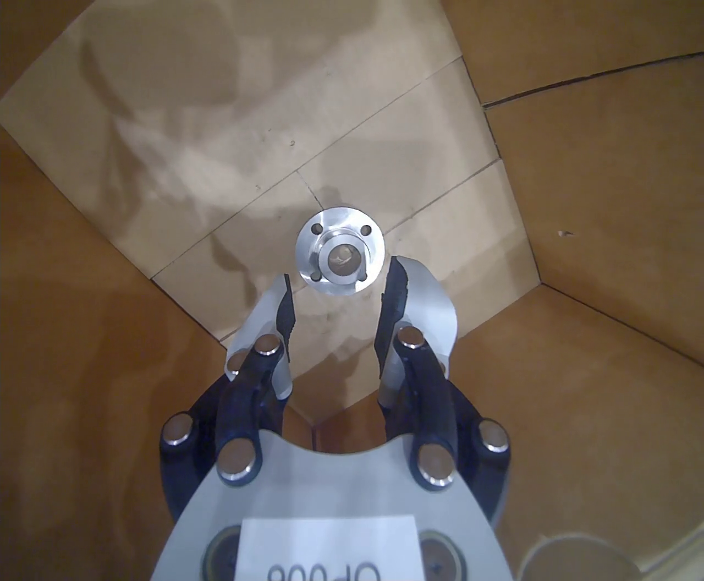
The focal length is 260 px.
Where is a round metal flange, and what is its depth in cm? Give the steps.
Pixel: (339, 251)
Endpoints: (295, 251), (384, 251)
Size in the image = 384 − 295 = 89 px
Actual size ≈ 5.9 cm
Depth = focal length × actual size / size in the image = 260 × 5.9 / 89 = 17.2 cm
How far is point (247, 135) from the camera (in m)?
0.14
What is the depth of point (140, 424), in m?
0.10
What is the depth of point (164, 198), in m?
0.15
